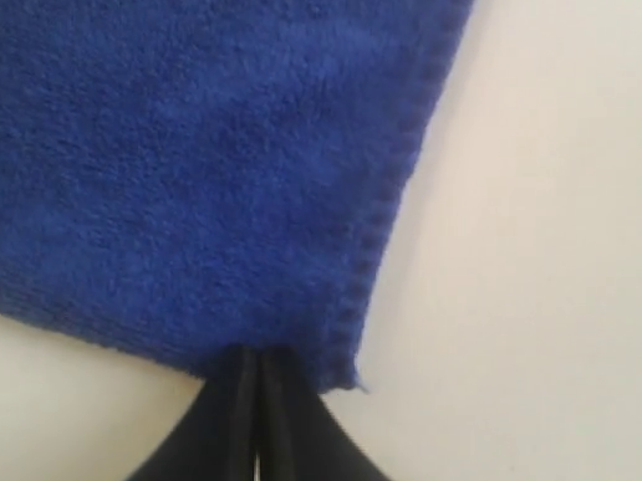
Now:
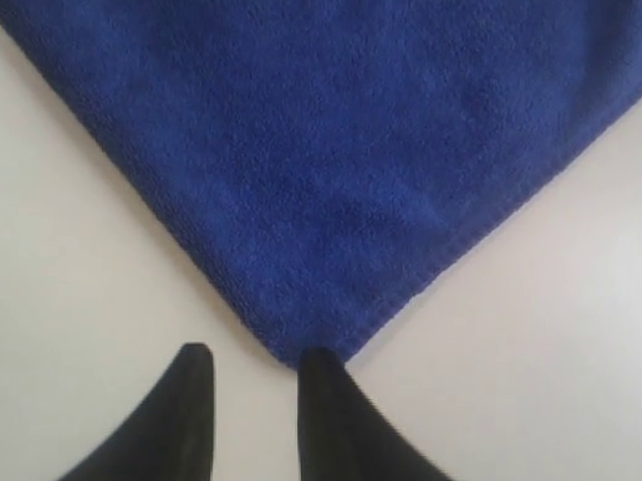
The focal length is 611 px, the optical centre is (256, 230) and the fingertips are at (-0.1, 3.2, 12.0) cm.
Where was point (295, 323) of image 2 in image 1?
[257, 336]
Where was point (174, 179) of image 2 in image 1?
out of view
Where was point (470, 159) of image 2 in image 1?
out of view
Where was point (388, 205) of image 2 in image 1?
[289, 75]
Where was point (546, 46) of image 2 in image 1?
out of view
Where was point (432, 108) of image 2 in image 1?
out of view
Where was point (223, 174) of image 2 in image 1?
[32, 195]
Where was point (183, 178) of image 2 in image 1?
out of view
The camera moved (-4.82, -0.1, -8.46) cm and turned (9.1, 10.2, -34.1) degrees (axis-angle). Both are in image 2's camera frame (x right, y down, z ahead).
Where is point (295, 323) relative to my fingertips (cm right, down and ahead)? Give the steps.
Match in image 1: (257, 336)
Lens distortion: small
With the camera's turn undone = (257, 336) rotated by (-9.1, -10.2, 34.1) degrees = (58, 386)
Parallax in x = 58 - 295 = -237 px
Pixels from centre = 58 - 256 = -198 px
Depth = (focal length * move right - pixels from centre * move ahead) / parallax = (611 * (-4.82) - (-198) * (-8.46)) / (-237) = (-2945.02 - 1675.08) / (-237) = -4620.1 / (-237) = 19.5 cm
Right of the camera = (x - centre x) * depth / focal length = (295 - 256) * 19.5 / 611 = 1.2 cm
Down from the camera = (y - centre y) * depth / focal length = (323 - 230) * 19.5 / 611 = 3.0 cm
From the fingertips = (right, down, depth) - fingertips = (1.2, 3.0, 19.5) - (-0.1, 3.2, 12.0) = (1.3, -0.2, 7.5) cm
Would closing now pinch that exact spot? no
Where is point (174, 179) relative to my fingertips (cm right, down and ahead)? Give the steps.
Match in image 1: out of view, so can't triangulate
Depth ~ 19.8 cm
Right of the camera = (x - centre x) * depth / focal length = (174 - 256) * 19.8 / 611 = -2.7 cm
Down from the camera = (y - centre y) * depth / focal length = (179 - 230) * 19.8 / 611 = -1.7 cm
From the fingertips = (right, down, depth) - fingertips = (-2.7, -1.7, 19.8) - (-0.1, 3.2, 12.0) = (-2.6, -4.9, 7.8) cm
Would closing now pinch that exact spot? no
